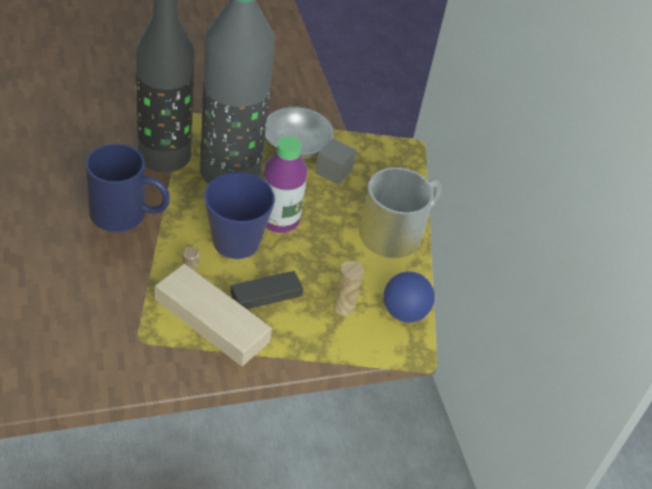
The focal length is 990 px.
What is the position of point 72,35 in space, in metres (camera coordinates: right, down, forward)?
(-0.406, -0.334, 1.576)

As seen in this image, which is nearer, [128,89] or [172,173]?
[172,173]

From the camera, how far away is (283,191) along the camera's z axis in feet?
4.216

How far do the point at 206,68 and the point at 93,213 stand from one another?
24.4cm

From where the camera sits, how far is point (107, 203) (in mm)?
1269

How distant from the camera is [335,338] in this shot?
48.60 inches

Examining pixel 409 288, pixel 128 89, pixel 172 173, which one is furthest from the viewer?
pixel 128 89

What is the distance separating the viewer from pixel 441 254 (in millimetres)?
2123

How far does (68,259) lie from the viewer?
4.157 ft

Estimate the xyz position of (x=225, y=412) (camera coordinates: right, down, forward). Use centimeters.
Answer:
(-21.5, 36.1, 212.5)

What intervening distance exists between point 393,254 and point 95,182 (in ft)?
1.317

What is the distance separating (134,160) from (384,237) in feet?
1.131

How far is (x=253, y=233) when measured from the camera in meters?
1.260

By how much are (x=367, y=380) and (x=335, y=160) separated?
33.6 cm

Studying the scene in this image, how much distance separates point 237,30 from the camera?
120.2cm

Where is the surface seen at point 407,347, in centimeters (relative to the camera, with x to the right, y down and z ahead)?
(10.2, 12.9, 123.9)

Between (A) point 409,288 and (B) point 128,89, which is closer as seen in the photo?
(A) point 409,288

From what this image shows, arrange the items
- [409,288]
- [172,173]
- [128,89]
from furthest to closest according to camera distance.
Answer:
[128,89] → [172,173] → [409,288]

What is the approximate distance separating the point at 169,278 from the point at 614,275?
664mm

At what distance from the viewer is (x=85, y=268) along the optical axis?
126.1cm

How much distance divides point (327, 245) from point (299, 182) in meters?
0.105

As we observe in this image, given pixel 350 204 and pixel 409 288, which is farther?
pixel 350 204

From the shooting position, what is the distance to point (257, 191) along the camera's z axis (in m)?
1.299
